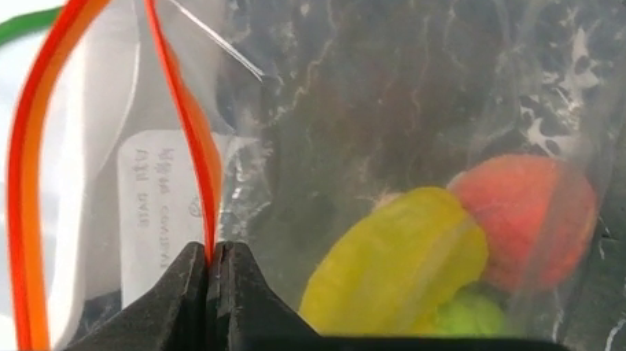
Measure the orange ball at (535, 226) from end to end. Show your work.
Actual size ≈ 7.0 cm
Edges: (508, 155), (557, 283)
Apparent size = √((557 − 508)² + (283 − 155)²) = 137 px
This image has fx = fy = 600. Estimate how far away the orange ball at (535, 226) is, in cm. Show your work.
Distance from the camera = focal length × actual size ÷ apparent size = 600 × 7.0 ÷ 137 = 30.7 cm
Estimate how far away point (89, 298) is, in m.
0.299
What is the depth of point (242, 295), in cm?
10.6
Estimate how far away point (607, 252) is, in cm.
28.9
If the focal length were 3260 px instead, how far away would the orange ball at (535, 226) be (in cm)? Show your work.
Distance from the camera = focal length × actual size ÷ apparent size = 3260 × 7.0 ÷ 137 = 166.6 cm
